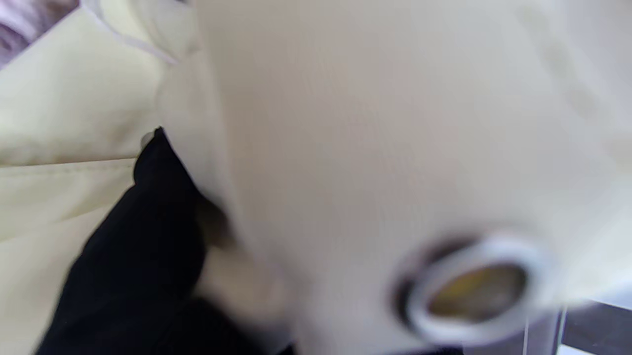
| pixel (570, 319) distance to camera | 0.33 metres |
